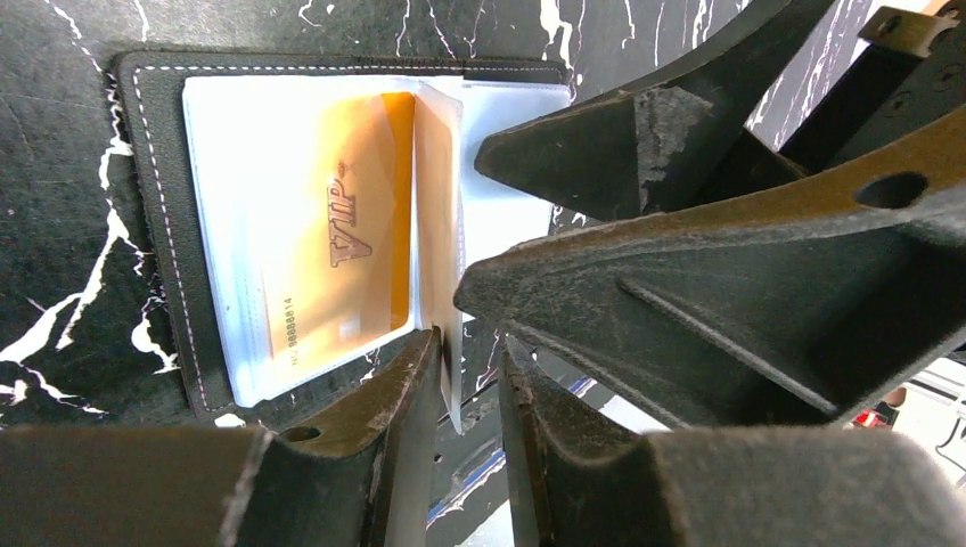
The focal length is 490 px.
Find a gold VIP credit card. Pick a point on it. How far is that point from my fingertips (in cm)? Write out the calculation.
Where the fingertips would meet: pixel (466, 337), depth ≈ 14.9 cm
Gold VIP credit card: pixel (336, 262), depth ≈ 15.3 cm
Ahead = object depth - fingertip depth = 15.3 - 14.9 = 0.4 cm
Right of the fingertips ≈ -4.0 cm
Down from the fingertips ≈ -2.3 cm
Distance = √(ahead² + right² + down²) = √(0.4² + (-4.0)² + (-2.3)²) = 4.6 cm
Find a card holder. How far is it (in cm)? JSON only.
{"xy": [152, 73], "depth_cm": 11.0}
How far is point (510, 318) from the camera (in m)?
0.111
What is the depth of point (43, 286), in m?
0.112
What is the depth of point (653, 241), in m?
0.094
